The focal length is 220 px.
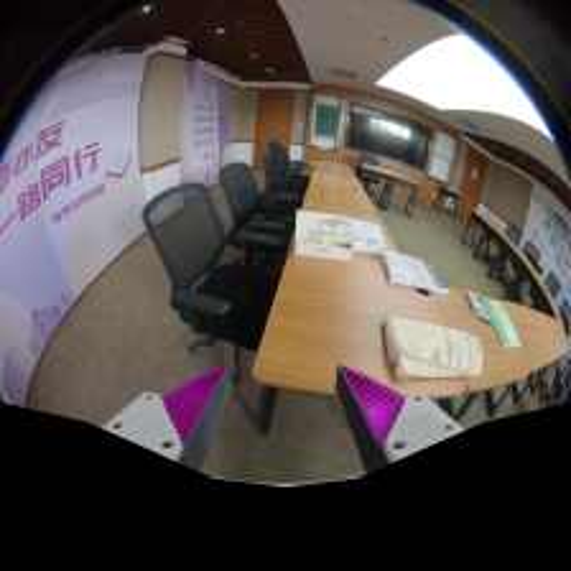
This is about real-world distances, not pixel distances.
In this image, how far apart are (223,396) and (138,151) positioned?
270.8cm

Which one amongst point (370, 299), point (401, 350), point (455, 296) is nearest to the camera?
point (401, 350)

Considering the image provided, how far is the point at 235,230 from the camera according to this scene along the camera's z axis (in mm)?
1474

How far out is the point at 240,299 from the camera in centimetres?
109.3

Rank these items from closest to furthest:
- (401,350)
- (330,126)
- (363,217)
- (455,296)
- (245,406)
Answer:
(401,350), (455,296), (245,406), (363,217), (330,126)

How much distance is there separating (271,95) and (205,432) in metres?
6.377

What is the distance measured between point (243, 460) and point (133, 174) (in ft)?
8.767

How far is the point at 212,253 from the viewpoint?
1139 mm

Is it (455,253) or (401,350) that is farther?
(455,253)

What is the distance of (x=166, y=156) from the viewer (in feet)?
6.931

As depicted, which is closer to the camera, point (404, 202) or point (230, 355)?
point (230, 355)

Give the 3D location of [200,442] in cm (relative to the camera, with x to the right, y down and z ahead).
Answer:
(-3.8, 7.1, 7.5)

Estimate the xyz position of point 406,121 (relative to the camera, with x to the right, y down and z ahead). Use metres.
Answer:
(3.076, -4.168, 3.815)

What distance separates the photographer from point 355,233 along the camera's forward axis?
1.010 m

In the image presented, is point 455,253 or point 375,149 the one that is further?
point 375,149

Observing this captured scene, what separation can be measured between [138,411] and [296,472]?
1.112 metres

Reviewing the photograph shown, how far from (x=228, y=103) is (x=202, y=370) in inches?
194.79

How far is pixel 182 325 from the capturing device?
4.605 ft

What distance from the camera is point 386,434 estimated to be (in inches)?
2.67

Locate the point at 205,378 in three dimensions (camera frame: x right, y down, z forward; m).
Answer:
(-0.049, 0.057, 0.121)

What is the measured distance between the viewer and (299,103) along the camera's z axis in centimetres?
419.8

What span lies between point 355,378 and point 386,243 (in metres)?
1.016

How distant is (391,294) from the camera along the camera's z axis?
69.4 centimetres
